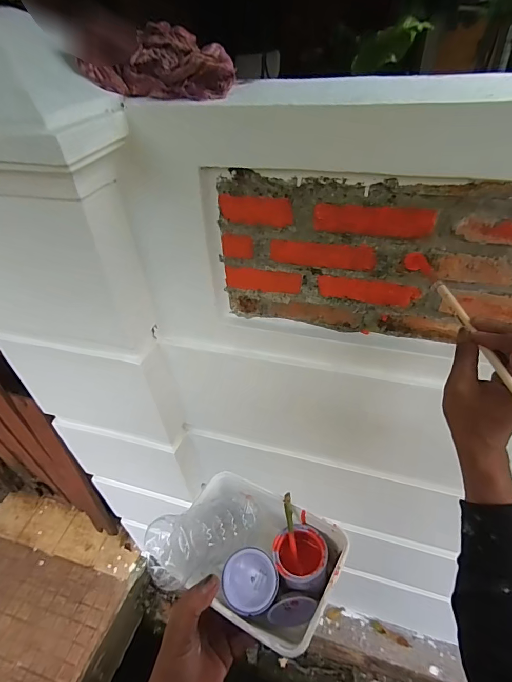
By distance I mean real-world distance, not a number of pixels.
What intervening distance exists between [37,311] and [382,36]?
1.894 meters

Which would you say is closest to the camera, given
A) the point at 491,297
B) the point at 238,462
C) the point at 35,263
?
the point at 491,297

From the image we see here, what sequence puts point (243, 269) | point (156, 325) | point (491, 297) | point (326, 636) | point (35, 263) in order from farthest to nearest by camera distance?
point (326, 636), point (35, 263), point (156, 325), point (243, 269), point (491, 297)

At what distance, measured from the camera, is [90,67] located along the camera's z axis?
474mm

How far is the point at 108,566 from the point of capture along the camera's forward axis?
1479 mm

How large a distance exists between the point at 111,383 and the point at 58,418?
16.1 centimetres

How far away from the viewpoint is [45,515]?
1.659 metres

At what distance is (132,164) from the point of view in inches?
20.44

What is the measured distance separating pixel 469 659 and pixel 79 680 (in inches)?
57.94

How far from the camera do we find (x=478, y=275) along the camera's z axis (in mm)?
496

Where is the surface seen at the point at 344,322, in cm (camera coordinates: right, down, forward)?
(14.9, -3.1, 61.9)

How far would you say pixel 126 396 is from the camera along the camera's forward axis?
3.689 feet

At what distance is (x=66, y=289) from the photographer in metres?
0.865

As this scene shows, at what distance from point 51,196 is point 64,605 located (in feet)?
4.903

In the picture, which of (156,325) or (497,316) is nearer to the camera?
(497,316)

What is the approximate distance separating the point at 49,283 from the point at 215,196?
51.1 cm

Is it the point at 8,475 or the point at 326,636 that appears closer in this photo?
the point at 326,636

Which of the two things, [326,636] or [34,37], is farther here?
[326,636]

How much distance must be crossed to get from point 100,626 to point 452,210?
5.572 ft

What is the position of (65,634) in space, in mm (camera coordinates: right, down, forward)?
(-696, 1072, 1345)

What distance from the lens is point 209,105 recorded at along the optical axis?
459 millimetres

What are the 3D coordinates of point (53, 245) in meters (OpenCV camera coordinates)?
(-0.444, -0.209, 0.809)

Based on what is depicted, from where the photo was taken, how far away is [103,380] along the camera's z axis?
104.9 cm
